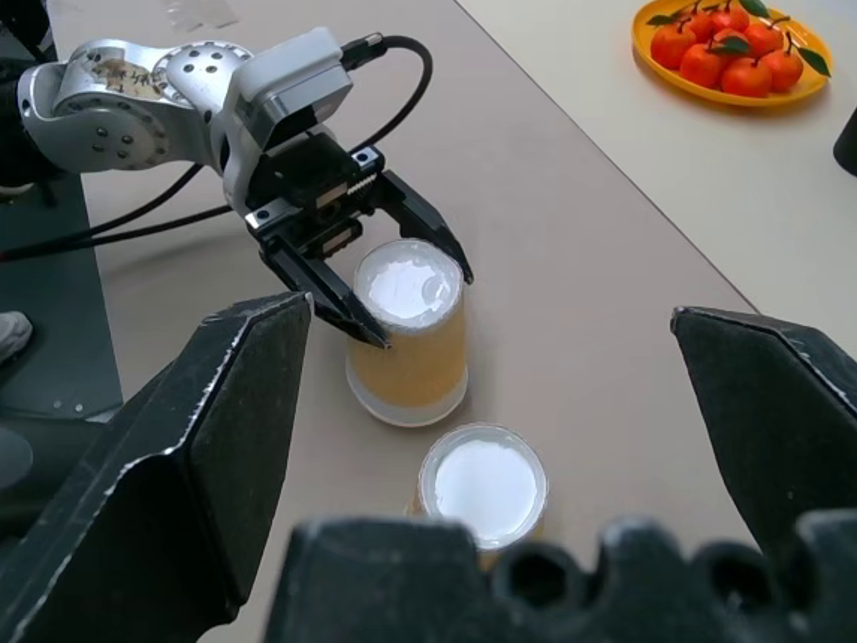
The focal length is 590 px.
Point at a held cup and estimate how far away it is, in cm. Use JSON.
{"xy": [407, 329], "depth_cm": 27.4}
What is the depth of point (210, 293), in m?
0.376
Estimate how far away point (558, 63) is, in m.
0.579
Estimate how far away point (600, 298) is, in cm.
39.9
